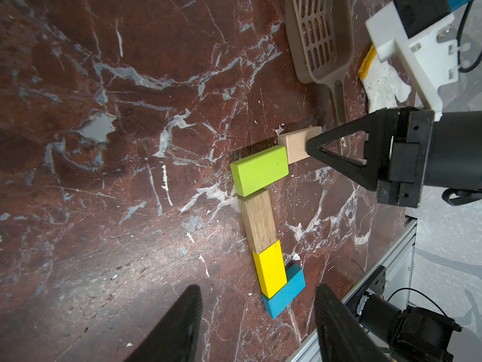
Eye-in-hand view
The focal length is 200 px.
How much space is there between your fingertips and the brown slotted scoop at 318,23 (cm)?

Roughly 26.6 cm.

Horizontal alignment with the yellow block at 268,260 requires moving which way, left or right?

Right.

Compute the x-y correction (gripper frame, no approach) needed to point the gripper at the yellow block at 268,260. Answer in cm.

Right 1.2 cm / down 8.7 cm.

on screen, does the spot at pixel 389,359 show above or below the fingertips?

Below.

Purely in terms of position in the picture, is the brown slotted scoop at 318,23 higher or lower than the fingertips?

Higher.

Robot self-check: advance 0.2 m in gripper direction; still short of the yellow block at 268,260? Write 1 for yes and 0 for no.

0

